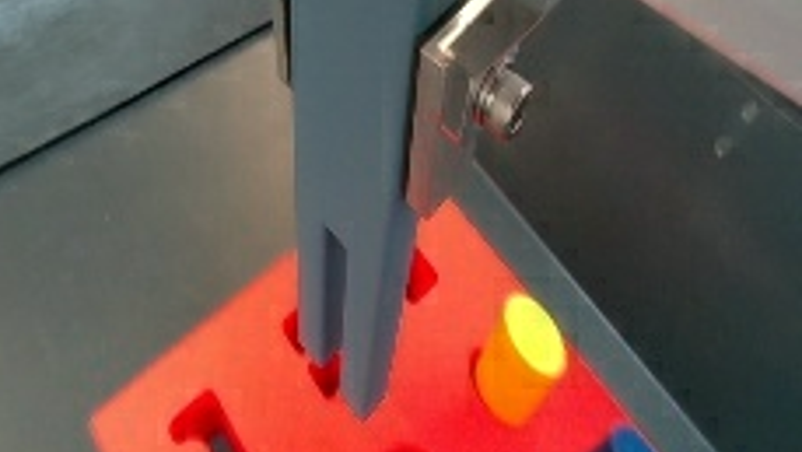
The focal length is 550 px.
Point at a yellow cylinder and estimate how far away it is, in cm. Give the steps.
Location: (523, 355)
Edge pixels: (496, 415), (544, 318)
Span in the image = sqrt((544 - 496)**2 + (415 - 318)**2) = 108 px
Physical span ~ 5.1 cm
Depth = focal length * physical span / span in the image = 550 * 5.1 / 108 = 26.0 cm
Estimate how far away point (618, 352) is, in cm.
37.2
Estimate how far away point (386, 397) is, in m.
0.294
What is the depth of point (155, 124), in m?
0.431
